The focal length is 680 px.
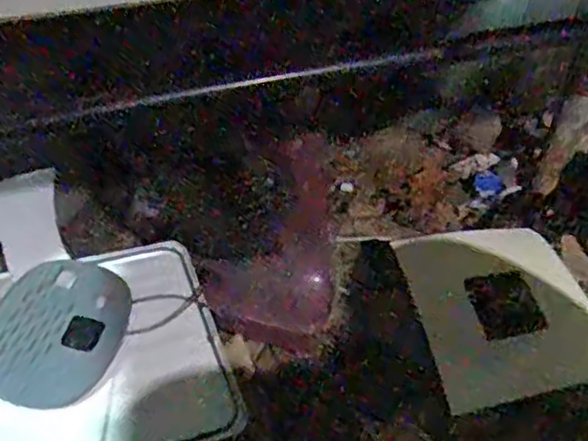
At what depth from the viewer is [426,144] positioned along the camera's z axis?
3.647 ft

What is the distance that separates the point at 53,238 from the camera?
0.892 m

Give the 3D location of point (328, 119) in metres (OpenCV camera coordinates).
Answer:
(0.054, -0.158, 1.062)

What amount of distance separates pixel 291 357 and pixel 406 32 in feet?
1.724

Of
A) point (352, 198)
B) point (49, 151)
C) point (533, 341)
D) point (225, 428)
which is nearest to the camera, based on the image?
point (225, 428)

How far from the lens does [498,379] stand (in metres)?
0.908

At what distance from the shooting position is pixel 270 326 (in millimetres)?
884

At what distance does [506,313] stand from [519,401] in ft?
0.383

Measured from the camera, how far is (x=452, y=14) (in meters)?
1.043

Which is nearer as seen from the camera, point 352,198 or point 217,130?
point 217,130

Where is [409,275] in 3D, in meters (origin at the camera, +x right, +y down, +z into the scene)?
(0.162, 0.077, 0.953)

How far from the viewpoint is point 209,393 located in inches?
28.79

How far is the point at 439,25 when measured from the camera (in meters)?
1.049

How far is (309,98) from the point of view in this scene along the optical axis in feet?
3.370

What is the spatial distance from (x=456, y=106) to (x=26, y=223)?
2.215 ft

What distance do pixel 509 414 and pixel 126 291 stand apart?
51.9 centimetres

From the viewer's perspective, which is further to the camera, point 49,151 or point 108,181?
point 108,181

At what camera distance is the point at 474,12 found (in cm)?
104.8

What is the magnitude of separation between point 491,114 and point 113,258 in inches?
25.12

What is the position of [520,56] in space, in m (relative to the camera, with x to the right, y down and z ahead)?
(0.357, -0.257, 1.075)

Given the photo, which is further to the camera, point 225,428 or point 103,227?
point 103,227

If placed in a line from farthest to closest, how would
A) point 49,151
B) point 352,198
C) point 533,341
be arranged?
point 352,198 → point 533,341 → point 49,151

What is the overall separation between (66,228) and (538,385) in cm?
65.8
